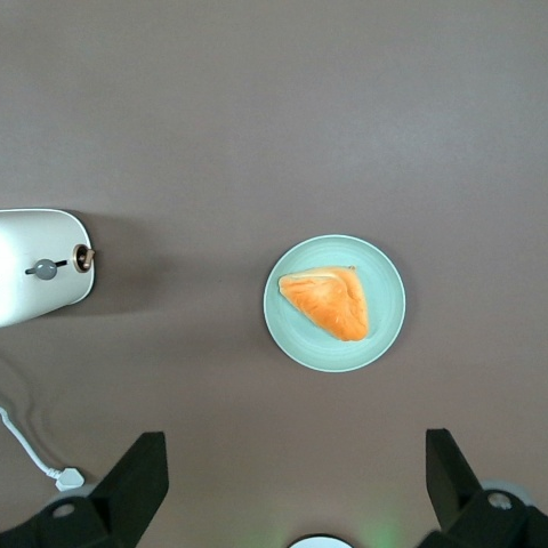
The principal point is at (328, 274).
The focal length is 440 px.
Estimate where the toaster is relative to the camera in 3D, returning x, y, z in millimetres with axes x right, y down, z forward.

-340, -6, 476

